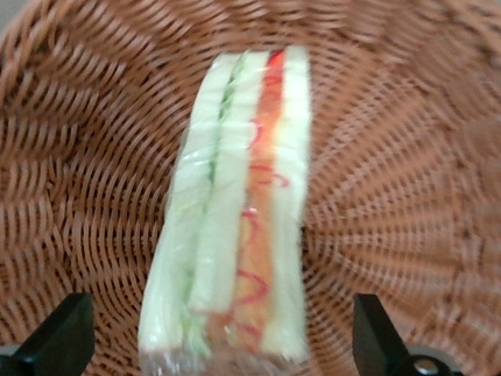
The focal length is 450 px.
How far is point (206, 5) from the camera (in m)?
0.220
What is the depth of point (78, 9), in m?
0.196
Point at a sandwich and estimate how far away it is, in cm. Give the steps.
Position in the image: (233, 222)
Opposite edges: (165, 221), (301, 223)
Apparent size = √((301 - 165)² + (223 - 221)²) = 136 px
Real size ≈ 4.8 cm
Depth = focal length · real size / apparent size = 450 · 4.8 / 136 = 15.9 cm
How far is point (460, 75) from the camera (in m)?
0.216
